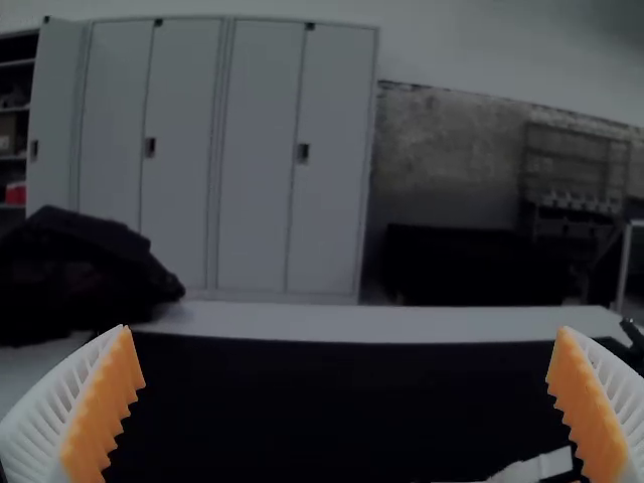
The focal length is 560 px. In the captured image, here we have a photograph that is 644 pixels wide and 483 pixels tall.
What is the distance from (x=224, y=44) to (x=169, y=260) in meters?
1.456

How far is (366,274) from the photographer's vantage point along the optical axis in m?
4.285

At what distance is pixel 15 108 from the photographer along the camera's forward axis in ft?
10.683

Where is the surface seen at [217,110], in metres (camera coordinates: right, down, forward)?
(-0.844, -0.894, 3.330)

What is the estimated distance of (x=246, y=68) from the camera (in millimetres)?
3291

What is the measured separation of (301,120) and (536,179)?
207.2 cm

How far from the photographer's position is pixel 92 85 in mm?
3159

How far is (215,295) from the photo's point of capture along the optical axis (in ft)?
11.789

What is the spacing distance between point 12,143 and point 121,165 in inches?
41.38

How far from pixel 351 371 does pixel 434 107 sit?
3584 mm

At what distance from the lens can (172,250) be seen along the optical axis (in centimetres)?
349.4

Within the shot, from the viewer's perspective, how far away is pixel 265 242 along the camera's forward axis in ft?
11.722

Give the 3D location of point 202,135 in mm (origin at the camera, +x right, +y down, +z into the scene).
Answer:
(-943, -737, 3352)

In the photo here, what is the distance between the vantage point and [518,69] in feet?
13.539

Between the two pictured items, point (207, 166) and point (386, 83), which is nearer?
point (207, 166)

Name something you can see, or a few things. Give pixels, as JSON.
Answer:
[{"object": "towel", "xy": [543, 466]}]

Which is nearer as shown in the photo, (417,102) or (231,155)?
(231,155)
